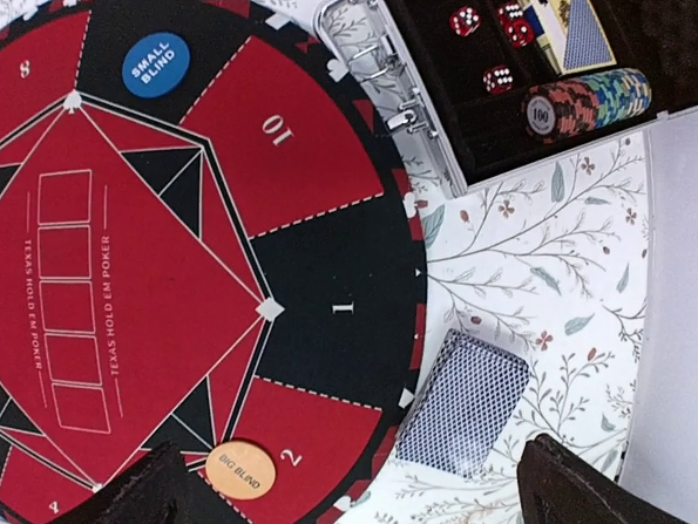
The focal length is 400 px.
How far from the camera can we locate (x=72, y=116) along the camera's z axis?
0.716 ft

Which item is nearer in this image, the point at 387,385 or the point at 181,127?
the point at 181,127

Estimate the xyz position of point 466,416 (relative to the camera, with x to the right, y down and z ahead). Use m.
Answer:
(0.077, 0.102, 0.243)

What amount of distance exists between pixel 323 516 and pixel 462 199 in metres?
0.248

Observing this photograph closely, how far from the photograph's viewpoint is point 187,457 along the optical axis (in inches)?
9.45

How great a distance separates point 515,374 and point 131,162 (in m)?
0.286

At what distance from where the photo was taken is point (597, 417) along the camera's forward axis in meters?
0.284

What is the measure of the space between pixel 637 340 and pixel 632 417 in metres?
0.091

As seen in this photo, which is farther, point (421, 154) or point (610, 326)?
point (610, 326)

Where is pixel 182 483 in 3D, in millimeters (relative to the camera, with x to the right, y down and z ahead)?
(-45, 60, 91)

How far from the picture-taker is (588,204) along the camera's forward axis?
0.271 meters

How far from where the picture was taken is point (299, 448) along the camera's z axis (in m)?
0.249

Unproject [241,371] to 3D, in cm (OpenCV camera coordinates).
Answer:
(-6.9, 6.9, 24.2)

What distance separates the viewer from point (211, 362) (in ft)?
0.786

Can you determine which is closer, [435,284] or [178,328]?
[178,328]

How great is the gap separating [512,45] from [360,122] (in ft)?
0.424

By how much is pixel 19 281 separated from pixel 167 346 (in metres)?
0.127

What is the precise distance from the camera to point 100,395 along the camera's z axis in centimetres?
23.0

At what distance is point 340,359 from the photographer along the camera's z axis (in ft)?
0.820

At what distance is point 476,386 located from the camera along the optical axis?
24.2cm

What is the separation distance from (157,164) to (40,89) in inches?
4.87
